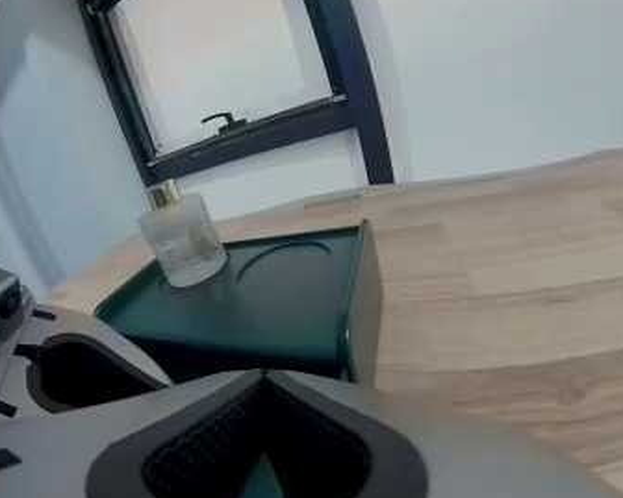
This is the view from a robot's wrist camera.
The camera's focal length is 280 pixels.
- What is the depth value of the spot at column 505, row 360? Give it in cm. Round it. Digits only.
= 18
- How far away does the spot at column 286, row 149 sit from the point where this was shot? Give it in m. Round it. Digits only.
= 0.85
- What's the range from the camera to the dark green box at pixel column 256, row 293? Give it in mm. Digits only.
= 209
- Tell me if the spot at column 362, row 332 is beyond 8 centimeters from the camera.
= yes
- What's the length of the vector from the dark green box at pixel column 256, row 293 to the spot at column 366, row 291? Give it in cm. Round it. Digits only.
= 8
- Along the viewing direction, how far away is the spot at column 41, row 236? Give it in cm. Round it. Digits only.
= 104
